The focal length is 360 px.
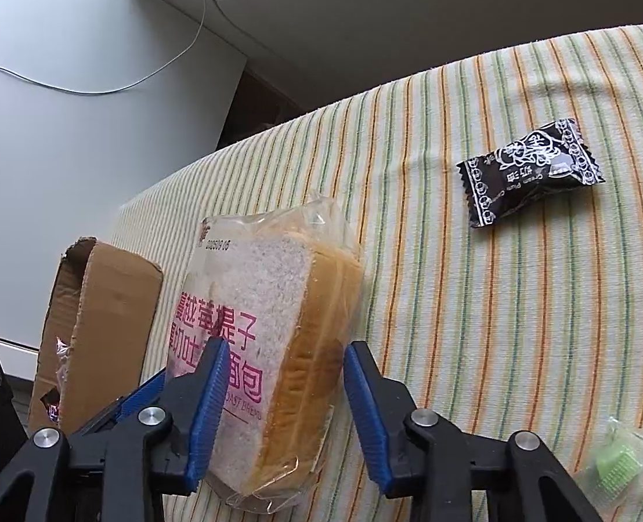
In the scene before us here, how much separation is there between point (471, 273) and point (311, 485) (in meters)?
0.10

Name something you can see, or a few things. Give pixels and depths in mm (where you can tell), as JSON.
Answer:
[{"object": "bread", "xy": [280, 298], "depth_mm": 113}, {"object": "black candy packet", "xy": [528, 171], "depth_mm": 104}, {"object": "pale green sweet", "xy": [619, 464]}]

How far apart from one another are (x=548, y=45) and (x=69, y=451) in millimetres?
216

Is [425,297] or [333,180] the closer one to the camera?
[425,297]

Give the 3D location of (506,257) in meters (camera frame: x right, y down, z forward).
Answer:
(0.063, -0.001, 0.110)

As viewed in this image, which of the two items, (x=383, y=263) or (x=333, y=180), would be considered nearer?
(x=383, y=263)

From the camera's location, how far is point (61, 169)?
0.38m

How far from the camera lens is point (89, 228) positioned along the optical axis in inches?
16.41

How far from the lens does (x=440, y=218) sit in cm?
13.1

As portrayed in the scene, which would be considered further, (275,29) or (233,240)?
(275,29)

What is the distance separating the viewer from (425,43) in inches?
20.08

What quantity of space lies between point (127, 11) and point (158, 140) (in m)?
0.26

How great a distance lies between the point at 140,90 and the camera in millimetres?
471

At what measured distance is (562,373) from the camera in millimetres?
86

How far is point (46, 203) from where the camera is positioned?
367mm

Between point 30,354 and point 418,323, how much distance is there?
46.5 cm

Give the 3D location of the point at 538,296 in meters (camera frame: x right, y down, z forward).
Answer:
(0.070, 0.011, 0.099)

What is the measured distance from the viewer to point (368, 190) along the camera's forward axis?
6.23 inches
